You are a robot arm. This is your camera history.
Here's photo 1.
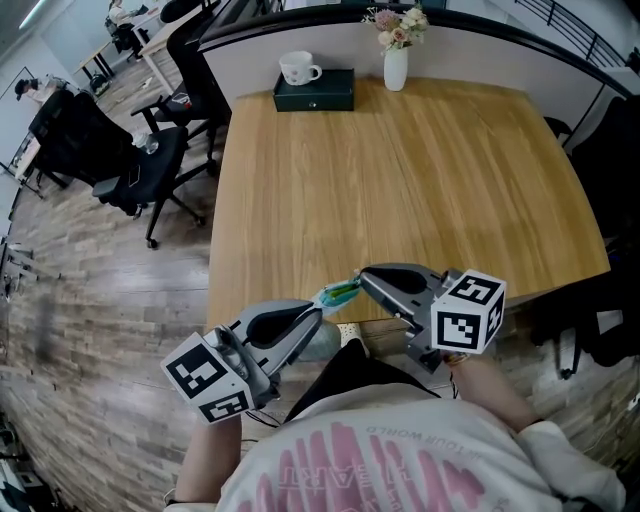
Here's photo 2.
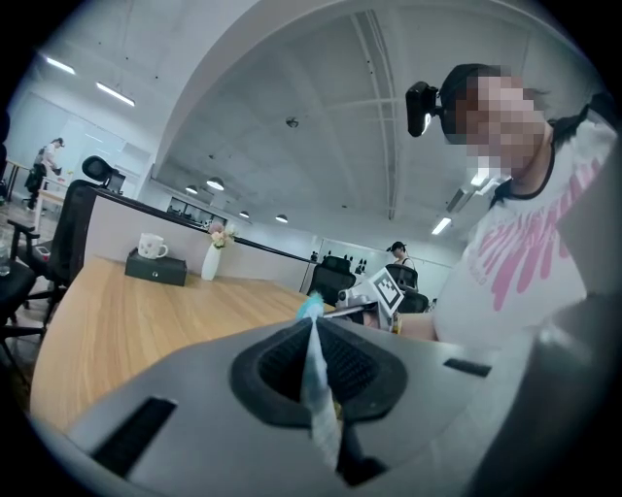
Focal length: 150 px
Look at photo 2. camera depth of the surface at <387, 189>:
3.43 metres
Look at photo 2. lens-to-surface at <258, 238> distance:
5.50 metres
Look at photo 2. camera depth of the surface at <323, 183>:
4.12 metres
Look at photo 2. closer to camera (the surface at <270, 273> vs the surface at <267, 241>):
the surface at <270, 273>
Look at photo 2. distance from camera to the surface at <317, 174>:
3.76 metres
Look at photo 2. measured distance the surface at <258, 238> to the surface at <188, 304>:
5.41 metres
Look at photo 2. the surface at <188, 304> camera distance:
0.38 metres
